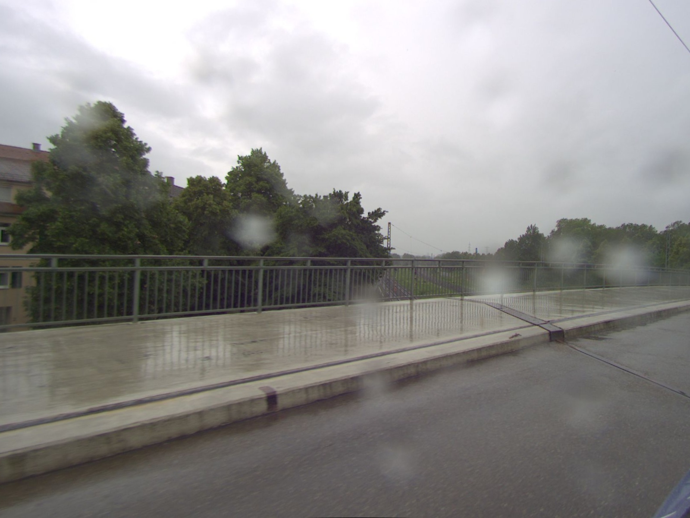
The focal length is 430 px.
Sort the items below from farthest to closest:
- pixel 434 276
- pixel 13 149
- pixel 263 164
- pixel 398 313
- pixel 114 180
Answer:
1. pixel 263 164
2. pixel 13 149
3. pixel 114 180
4. pixel 434 276
5. pixel 398 313

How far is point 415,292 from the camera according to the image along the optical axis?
40.3 ft

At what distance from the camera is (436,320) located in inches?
332

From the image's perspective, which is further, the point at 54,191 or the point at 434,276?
the point at 54,191

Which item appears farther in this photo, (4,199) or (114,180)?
(4,199)

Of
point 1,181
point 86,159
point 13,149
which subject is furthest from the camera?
point 13,149

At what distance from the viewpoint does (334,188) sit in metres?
37.8

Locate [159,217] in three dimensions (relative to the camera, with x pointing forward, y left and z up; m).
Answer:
(29.81, 12.64, 2.76)

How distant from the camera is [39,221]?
28.7 m

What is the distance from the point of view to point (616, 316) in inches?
388

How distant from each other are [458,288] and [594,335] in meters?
5.24

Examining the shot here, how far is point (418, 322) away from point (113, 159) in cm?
2781

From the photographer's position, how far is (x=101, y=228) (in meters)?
26.0

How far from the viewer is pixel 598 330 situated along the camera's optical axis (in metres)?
8.82

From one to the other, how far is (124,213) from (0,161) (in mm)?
17805

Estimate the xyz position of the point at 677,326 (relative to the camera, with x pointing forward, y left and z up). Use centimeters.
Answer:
(974, -779, -152)

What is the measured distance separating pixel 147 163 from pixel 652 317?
29685 mm

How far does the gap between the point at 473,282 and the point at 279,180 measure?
3752cm

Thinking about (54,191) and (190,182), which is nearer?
(54,191)

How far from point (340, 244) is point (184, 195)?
49.6ft

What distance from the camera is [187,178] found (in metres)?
39.1

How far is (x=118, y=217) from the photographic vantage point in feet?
87.5

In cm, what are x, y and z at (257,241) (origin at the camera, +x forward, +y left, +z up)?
(4626, 936, 180)
